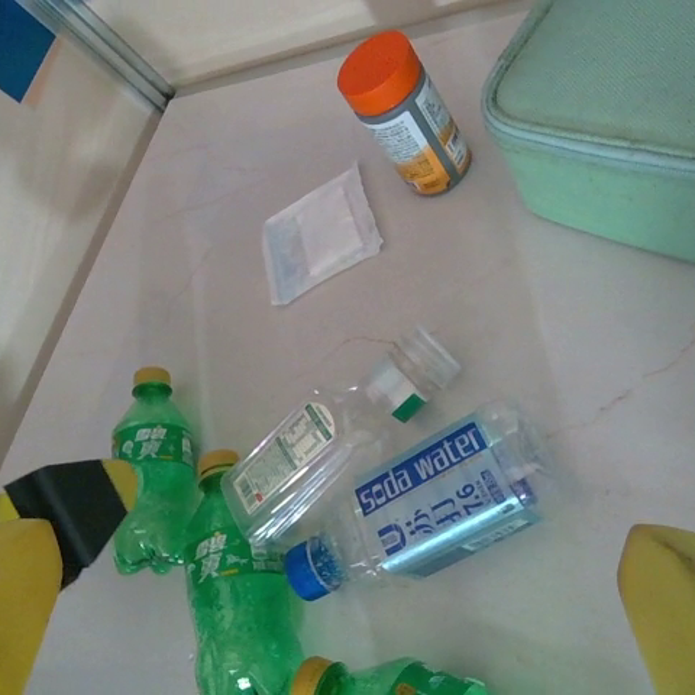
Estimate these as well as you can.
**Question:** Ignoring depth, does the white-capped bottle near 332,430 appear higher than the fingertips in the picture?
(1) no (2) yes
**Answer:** (2) yes

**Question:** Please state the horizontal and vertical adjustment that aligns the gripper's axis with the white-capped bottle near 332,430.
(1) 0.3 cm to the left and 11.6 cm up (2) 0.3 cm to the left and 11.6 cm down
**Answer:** (2) 0.3 cm to the left and 11.6 cm down

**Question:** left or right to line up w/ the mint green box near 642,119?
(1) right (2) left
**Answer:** (1) right

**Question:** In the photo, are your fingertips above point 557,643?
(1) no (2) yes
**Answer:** (2) yes

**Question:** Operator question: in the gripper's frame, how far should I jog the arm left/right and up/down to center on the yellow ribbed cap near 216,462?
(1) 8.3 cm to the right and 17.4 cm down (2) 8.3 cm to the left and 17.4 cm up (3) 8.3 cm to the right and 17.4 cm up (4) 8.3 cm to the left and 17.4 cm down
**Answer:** (4) 8.3 cm to the left and 17.4 cm down

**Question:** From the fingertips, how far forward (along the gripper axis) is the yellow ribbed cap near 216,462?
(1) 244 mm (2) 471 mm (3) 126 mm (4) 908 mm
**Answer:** (1) 244 mm

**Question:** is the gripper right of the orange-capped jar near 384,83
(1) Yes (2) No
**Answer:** (2) No

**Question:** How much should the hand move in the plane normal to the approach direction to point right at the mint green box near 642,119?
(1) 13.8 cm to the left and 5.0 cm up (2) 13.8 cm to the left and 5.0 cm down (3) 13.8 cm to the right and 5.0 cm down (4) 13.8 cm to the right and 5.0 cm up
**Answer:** (4) 13.8 cm to the right and 5.0 cm up

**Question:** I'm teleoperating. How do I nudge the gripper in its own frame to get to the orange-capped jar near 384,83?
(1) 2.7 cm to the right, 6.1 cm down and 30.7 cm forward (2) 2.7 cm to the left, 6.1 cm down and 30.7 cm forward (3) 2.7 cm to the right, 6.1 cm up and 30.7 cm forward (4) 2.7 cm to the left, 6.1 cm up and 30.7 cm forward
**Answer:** (3) 2.7 cm to the right, 6.1 cm up and 30.7 cm forward

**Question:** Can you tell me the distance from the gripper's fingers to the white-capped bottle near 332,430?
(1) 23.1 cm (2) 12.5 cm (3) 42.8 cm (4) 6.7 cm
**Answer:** (1) 23.1 cm

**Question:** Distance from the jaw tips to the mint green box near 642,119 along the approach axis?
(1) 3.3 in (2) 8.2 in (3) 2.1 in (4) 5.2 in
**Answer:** (2) 8.2 in

